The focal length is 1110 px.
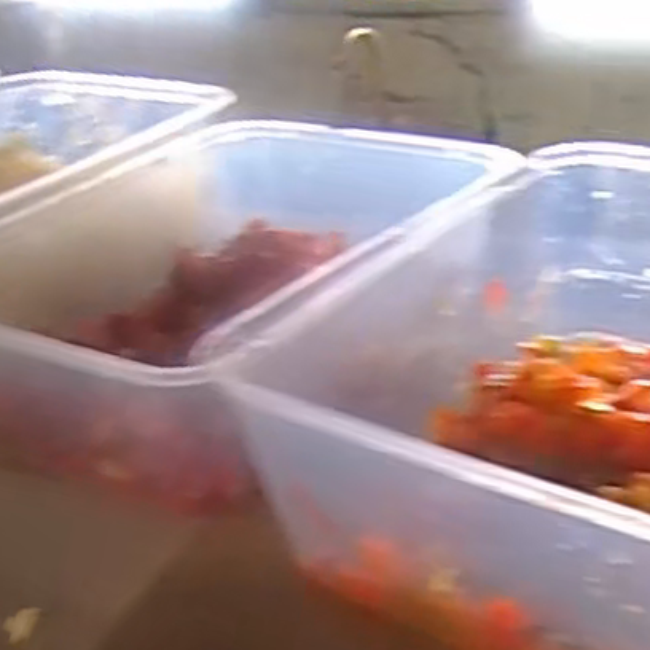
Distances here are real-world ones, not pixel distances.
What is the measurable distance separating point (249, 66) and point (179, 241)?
199.6 cm

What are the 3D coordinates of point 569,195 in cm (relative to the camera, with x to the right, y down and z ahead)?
(7.1, -3.8, 32.7)

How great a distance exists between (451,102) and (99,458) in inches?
87.89

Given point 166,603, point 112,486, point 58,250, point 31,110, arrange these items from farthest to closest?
point 31,110 > point 58,250 > point 112,486 > point 166,603

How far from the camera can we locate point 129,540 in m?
0.253

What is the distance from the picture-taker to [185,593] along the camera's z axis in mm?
235

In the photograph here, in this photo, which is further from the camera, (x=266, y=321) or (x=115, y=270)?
(x=115, y=270)

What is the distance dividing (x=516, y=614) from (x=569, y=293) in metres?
0.153

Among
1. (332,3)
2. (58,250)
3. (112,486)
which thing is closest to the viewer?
(112,486)

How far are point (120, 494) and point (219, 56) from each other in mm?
2105

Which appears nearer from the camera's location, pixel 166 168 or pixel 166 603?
pixel 166 603

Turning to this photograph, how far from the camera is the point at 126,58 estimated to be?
2.158 meters

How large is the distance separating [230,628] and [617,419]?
0.102 meters

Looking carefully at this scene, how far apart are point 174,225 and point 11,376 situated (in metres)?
0.113

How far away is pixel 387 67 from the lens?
2378mm

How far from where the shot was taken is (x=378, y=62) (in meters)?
2.369

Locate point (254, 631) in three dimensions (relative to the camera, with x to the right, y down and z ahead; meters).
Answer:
(-0.015, 0.063, 0.226)

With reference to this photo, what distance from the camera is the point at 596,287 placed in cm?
33.6

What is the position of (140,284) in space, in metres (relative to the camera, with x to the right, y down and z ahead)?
(-0.063, -0.014, 0.377)

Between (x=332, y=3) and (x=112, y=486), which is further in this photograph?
(x=332, y=3)

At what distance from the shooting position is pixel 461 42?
2400mm

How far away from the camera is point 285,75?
7.658ft

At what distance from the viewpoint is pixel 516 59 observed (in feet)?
7.882
